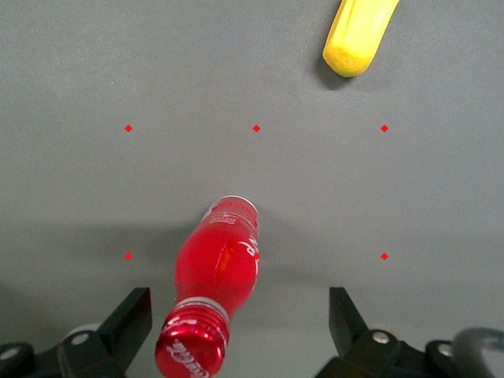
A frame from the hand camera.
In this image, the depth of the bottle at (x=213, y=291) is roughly 13.3cm.
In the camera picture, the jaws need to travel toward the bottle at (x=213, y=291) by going up.
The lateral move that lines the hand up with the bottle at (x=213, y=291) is 0.8cm left.
